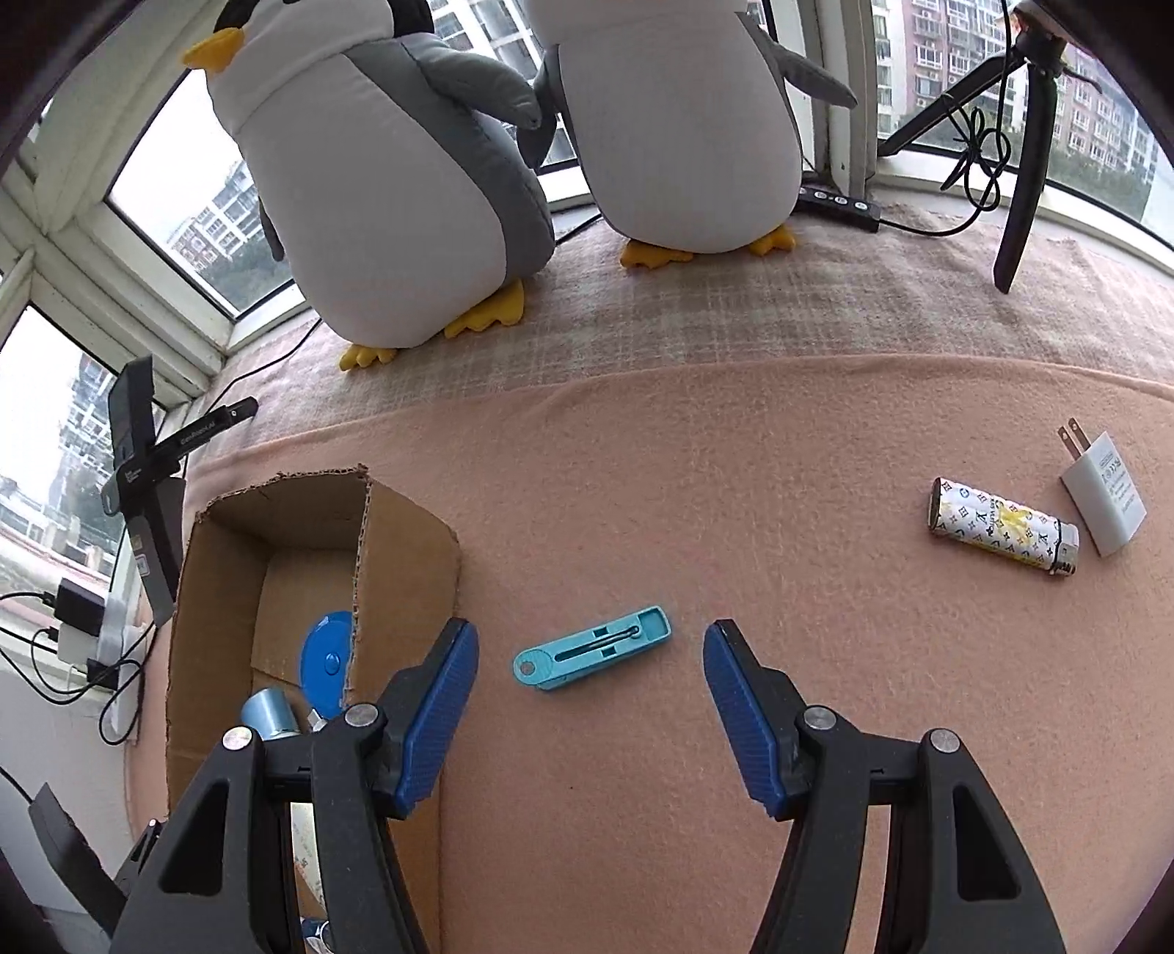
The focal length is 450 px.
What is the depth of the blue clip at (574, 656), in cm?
15.7
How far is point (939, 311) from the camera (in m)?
0.173
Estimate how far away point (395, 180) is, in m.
0.173
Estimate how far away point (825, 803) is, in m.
0.052
